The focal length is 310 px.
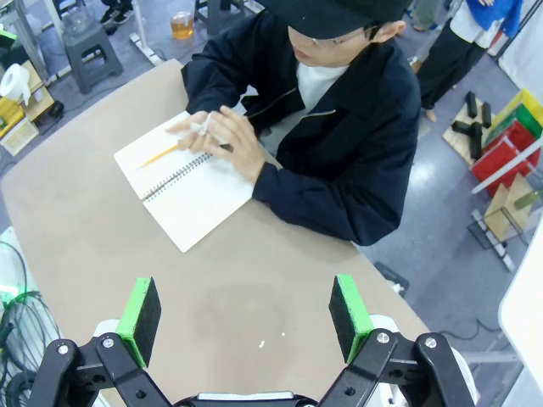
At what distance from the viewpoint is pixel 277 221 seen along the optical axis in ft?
2.045

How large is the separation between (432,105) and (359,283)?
1.794 metres

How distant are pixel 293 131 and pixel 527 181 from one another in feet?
5.723

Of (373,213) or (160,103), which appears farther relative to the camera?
(160,103)

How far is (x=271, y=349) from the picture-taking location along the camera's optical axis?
533 mm

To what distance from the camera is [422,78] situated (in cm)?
158.9

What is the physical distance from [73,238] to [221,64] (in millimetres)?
519

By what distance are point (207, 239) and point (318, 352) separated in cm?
30.6

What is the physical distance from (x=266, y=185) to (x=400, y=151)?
261 mm

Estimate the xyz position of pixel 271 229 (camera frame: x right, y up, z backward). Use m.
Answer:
(-0.002, -0.036, -0.616)

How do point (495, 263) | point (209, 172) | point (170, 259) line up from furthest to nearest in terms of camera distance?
point (495, 263) → point (209, 172) → point (170, 259)

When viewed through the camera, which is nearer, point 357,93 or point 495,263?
point 357,93

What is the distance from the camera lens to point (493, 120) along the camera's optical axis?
196.9cm

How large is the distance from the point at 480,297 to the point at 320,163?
1.587 meters

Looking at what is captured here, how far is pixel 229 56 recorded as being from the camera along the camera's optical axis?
2.182ft

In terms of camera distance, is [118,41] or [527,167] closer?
[527,167]

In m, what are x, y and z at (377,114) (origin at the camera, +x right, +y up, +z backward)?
(0.190, 0.175, -0.519)

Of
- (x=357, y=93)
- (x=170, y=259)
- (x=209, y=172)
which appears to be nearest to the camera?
(x=357, y=93)

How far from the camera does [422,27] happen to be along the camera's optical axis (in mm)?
2349

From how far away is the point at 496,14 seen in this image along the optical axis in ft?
3.055

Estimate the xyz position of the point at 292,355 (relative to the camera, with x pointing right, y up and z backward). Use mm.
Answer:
(38, -269, -533)

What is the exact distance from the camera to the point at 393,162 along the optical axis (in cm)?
52.8

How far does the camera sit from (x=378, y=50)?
18.97 inches
